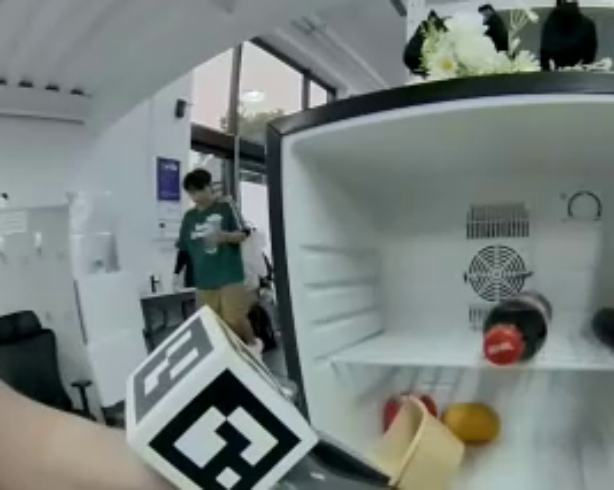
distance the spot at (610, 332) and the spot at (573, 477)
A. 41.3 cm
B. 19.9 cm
B. 19.9 cm
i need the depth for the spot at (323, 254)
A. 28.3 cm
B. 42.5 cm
B. 42.5 cm
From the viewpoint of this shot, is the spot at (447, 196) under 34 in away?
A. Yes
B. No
A. Yes
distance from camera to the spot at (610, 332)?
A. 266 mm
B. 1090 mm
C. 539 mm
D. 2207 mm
A. 266 mm
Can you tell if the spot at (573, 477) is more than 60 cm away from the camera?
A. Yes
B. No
B. No
